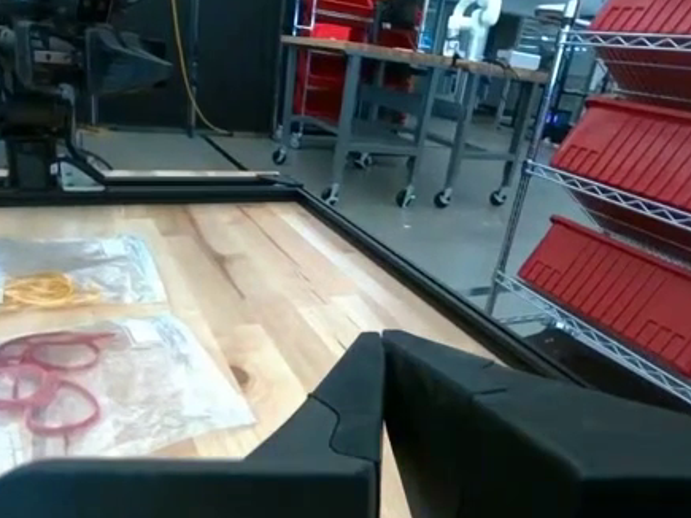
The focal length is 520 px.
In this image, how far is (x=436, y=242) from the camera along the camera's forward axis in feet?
9.765

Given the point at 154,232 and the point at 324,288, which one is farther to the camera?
the point at 154,232

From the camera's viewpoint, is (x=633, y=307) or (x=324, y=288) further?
(x=633, y=307)

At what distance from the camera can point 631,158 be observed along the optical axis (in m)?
1.225

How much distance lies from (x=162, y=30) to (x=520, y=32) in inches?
113.94

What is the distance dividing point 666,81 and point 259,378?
1.260 meters

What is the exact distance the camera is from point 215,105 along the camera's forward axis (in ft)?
14.666

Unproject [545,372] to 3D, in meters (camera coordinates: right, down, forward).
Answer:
(0.163, 0.093, 0.424)

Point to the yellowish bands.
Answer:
(43, 288)

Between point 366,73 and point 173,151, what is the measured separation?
1540 mm

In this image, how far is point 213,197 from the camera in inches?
29.65

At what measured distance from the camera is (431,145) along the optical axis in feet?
14.884

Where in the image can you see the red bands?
(43, 382)

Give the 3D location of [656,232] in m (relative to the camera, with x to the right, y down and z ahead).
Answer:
(0.758, -0.064, 1.267)

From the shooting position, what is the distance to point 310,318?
47.5cm

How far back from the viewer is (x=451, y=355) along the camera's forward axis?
0.084 meters

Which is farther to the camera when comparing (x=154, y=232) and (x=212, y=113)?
(x=212, y=113)

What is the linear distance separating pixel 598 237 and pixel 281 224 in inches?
39.97

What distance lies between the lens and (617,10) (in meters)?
1.233
